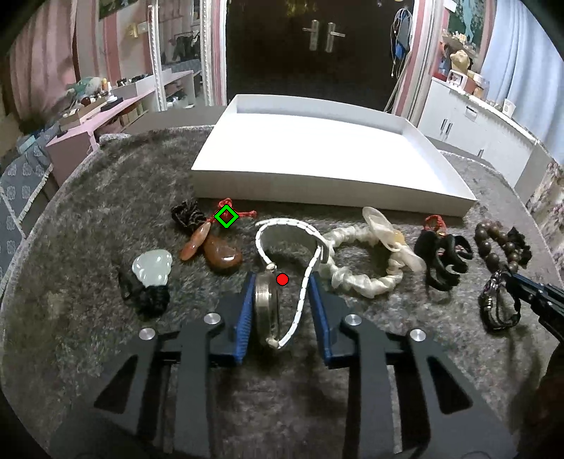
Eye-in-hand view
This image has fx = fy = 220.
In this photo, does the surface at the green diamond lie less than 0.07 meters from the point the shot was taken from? no
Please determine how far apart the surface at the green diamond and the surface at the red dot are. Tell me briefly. Estimated: 0.064 meters.
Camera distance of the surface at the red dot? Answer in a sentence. It's about 0.149 meters away.
